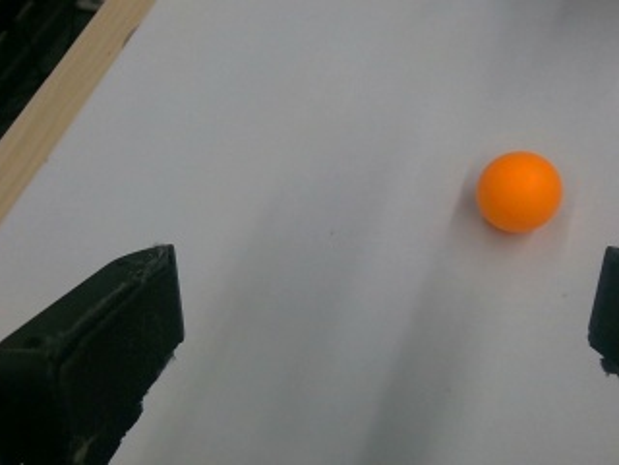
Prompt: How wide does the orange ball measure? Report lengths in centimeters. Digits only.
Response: 3.8

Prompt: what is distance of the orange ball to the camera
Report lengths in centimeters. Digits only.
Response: 19.5

